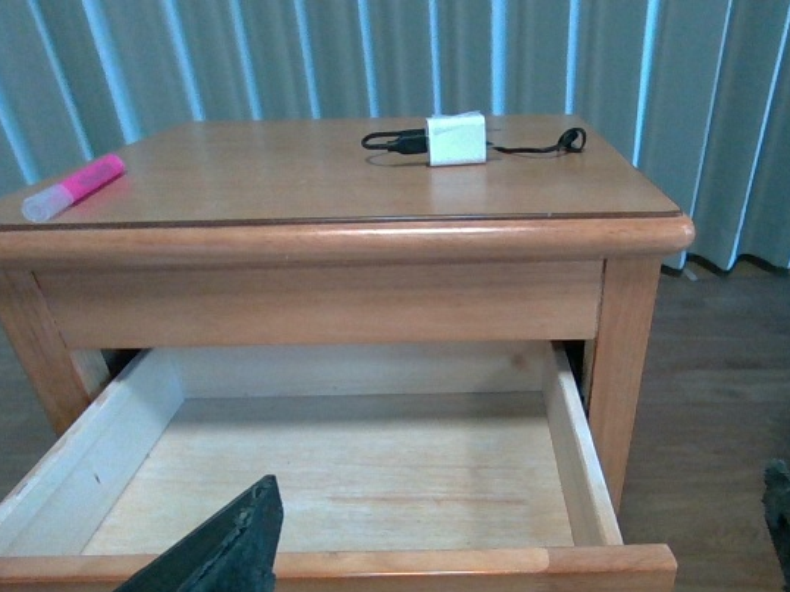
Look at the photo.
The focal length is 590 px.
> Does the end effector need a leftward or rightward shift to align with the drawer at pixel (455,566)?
Left
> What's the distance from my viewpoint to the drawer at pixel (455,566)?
25.2 centimeters
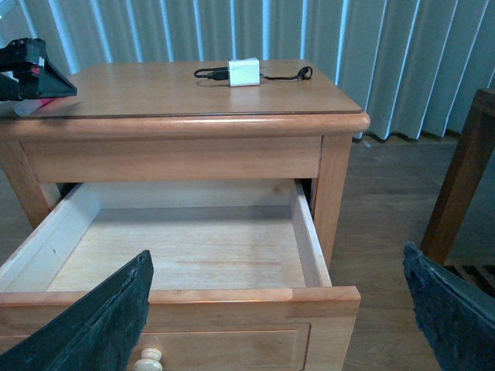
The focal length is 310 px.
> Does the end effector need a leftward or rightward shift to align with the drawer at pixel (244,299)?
Left
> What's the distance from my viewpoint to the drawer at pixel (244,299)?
25.0 centimeters
